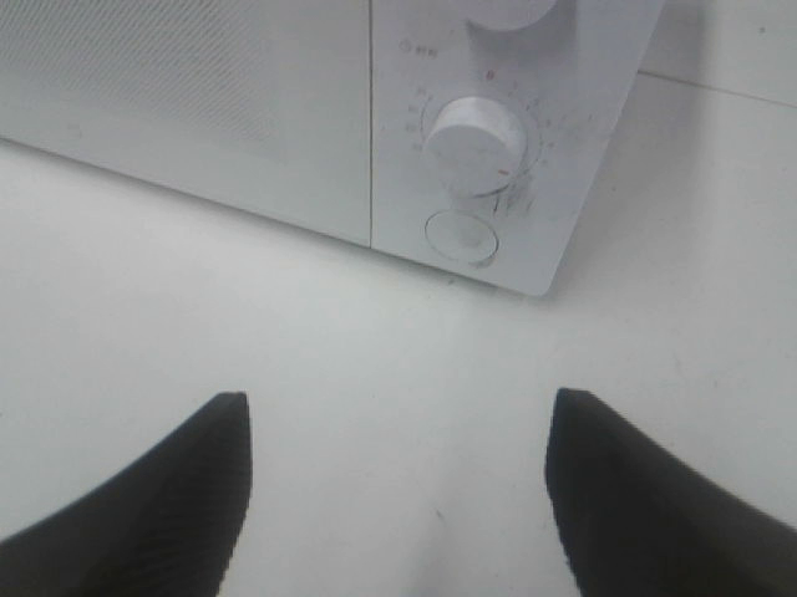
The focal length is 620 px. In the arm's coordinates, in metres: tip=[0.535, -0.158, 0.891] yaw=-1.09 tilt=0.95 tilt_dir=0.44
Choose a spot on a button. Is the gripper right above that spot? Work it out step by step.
Button: at (461, 235)
Where the gripper would land: (368, 568)
Error right in the image ≈ 0.040 m
Error up in the image ≈ 0.139 m
Image right, in the arm's axes = (cos(yaw), sin(yaw)) = (cos(-1.09), sin(-1.09)) = (0.462, -0.887)
Image up, in the arm's axes = (-sin(yaw), cos(yaw)) = (0.887, 0.462)
Move = error right × image right + error up × image up = 0.040 × (0.462, -0.887) + 0.139 × (0.887, 0.462) = (0.142, 0.029) m
Goal = tip + move = (0.535, -0.158) + (0.142, 0.029) = (0.677, -0.129) m
Length of the move = √(0.142² + 0.029²) = 0.145 m
Lined up (within 0.02 m)? 0.145 ≥ 0.02, so no
